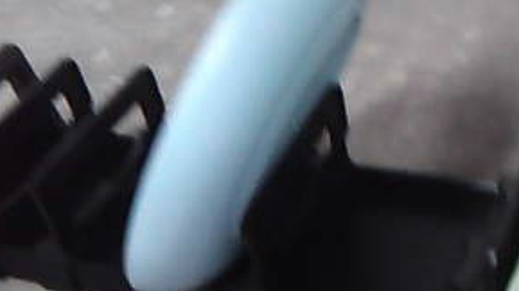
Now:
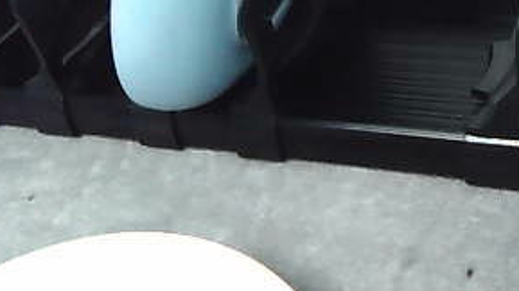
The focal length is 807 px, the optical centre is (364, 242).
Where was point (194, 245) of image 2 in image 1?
out of view
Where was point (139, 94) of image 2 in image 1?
[144, 285]
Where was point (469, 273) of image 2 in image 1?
out of view
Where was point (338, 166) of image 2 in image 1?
out of view
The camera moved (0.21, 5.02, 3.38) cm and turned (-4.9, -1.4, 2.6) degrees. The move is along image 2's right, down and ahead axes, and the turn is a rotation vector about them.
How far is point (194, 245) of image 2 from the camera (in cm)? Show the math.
In image 1: out of view, so can't triangulate
Depth by eye ≈ 30.6 cm
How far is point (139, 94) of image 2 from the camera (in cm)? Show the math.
In image 1: (144, 285)
Lens distortion: small
Corrected for the turn = (144, 285) rotated by (4.9, 1.4, -2.6) degrees = (166, 225)
Shift in y = 225 − 94 = 131 px
Pixels from centre = 225 − 242 = -17 px
Depth = (focal length × move down − pixels from centre × move ahead) / shift = (807 × 5.02 − (-17) × 3.38) / 131 = (4051.14 − (-57.46)) / 131 = 4108.6 / 131 = 31.4 cm
